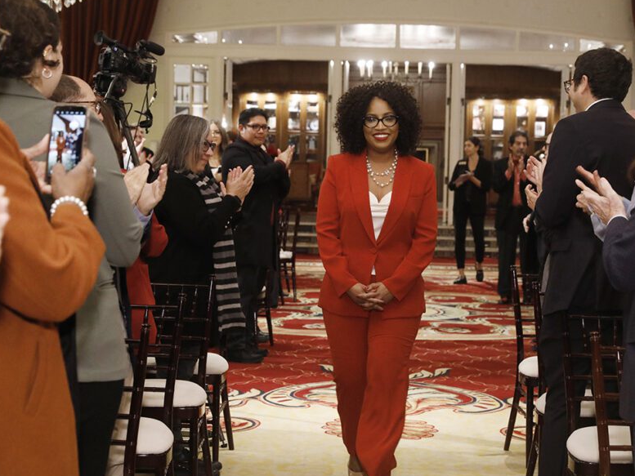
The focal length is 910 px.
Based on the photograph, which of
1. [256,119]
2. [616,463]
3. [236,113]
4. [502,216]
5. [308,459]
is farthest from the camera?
[236,113]

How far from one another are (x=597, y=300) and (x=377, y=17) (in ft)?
35.3

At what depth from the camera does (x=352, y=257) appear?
399 cm

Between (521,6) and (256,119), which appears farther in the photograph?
(521,6)

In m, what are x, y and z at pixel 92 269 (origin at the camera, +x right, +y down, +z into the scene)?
(-0.41, 0.06, 1.67)

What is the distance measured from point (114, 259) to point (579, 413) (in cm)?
190

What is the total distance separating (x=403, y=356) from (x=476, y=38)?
11.0 metres

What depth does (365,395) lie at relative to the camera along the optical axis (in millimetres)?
3940

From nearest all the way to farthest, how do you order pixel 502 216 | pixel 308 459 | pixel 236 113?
pixel 308 459, pixel 502 216, pixel 236 113

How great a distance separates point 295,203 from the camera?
18140 millimetres

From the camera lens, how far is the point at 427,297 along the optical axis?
10295 millimetres

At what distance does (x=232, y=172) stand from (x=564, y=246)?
79.3 inches

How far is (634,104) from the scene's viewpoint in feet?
43.9

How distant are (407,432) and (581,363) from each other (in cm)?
183

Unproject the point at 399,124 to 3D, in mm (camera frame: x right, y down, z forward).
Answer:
(370, -514, 4118)

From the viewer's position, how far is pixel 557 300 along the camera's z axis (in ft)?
11.3

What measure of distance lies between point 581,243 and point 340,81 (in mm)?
11365

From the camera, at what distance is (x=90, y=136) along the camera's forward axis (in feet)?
7.33

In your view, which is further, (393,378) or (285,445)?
(285,445)

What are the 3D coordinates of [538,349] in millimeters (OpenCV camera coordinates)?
(903, 456, 3681)

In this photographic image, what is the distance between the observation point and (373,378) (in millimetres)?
3891

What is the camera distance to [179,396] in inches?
146

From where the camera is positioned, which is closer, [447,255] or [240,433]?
[240,433]
